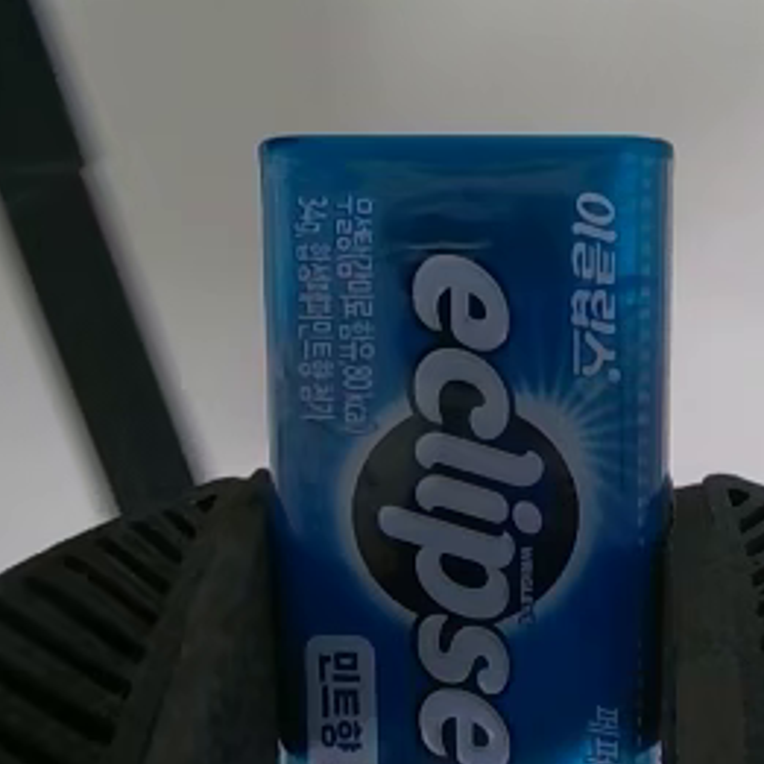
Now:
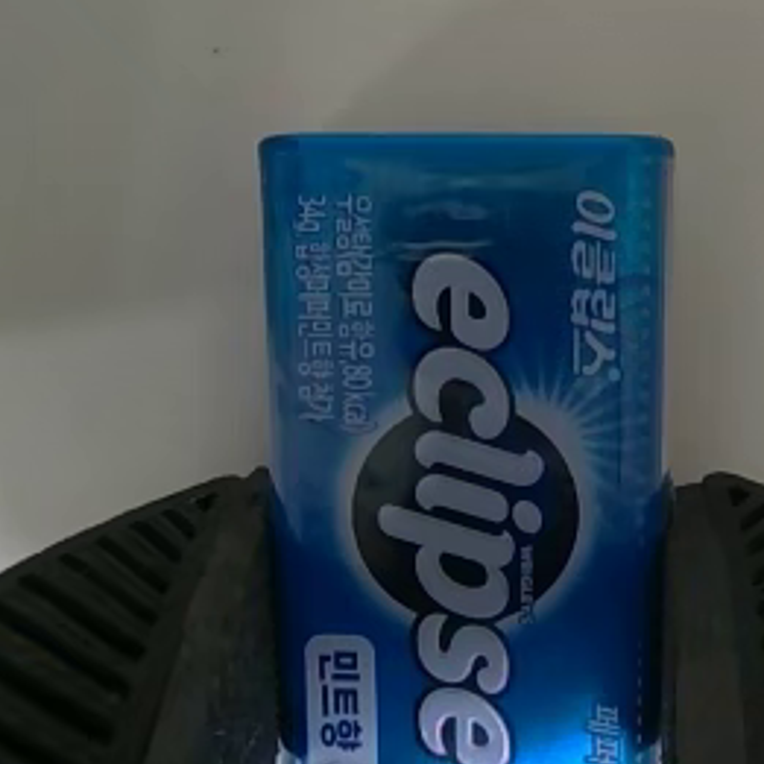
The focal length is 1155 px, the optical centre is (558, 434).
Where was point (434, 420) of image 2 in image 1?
moved
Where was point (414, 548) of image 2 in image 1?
moved
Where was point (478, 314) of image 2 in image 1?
moved
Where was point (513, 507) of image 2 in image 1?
moved
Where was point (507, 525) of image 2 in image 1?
moved
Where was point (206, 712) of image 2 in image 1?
on the gripper
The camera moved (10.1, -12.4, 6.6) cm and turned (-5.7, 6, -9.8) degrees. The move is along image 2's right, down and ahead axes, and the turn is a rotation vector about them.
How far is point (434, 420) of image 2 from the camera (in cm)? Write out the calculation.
Match in image 1: it moved, so can't triangulate
Estimated depth ≈ 10.1 cm
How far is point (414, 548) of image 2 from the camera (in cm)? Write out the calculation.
Match in image 1: it moved, so can't triangulate
Estimated depth ≈ 10.2 cm
